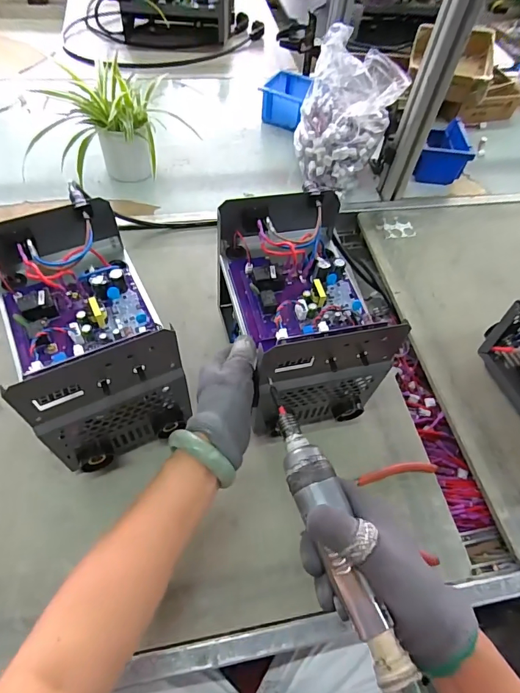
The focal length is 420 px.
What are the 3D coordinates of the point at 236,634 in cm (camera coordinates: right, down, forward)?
(-2.3, 28.3, 41.2)

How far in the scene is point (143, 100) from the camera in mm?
740

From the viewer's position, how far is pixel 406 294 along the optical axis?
68.2 cm

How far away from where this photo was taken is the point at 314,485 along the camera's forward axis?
1.151 ft

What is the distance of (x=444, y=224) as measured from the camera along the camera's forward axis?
0.787 meters

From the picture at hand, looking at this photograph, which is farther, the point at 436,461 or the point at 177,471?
the point at 436,461

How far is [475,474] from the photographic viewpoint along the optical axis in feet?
1.734

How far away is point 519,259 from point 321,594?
2.314 ft

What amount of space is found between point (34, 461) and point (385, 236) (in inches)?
25.48

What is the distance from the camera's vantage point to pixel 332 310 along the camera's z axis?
1.500 feet

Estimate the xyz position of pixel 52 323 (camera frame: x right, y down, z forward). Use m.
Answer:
(-0.213, -0.023, 0.430)

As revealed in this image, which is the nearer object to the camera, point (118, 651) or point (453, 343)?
point (118, 651)

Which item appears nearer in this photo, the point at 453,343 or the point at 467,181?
the point at 453,343

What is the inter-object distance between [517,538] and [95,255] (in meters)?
0.581

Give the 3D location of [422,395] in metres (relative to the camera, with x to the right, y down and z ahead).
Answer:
(0.252, 0.076, 0.651)

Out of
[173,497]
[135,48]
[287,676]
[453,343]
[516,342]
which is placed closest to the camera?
[173,497]

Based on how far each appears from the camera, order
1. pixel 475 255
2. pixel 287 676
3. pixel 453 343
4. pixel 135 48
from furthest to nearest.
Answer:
pixel 135 48 → pixel 475 255 → pixel 453 343 → pixel 287 676

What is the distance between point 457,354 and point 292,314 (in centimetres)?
30.7

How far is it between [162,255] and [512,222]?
667 mm

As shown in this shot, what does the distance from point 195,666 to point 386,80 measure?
33.28 inches

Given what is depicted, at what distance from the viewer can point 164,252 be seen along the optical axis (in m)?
0.684

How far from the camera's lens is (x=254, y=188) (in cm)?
78.9

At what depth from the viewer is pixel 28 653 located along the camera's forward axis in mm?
263
